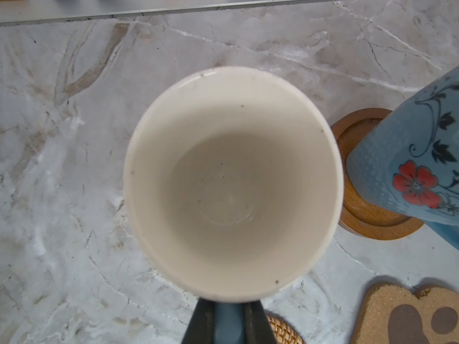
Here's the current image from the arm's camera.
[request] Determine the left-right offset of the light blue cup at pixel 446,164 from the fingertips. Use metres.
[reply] Right: 0.089 metres
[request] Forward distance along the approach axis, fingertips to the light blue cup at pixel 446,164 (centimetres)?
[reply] ~1.9 centimetres
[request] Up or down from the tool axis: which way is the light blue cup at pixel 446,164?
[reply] Up
